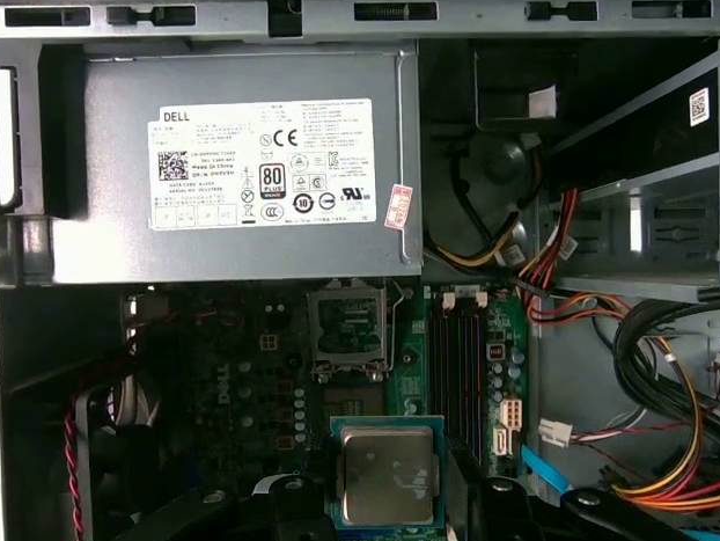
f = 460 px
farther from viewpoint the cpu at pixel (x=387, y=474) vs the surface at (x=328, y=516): the cpu at pixel (x=387, y=474)
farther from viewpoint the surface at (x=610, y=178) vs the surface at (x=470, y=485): the surface at (x=610, y=178)
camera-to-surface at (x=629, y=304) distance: 28 cm
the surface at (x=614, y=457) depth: 32 cm
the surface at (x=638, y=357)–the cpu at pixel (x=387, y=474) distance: 23 cm
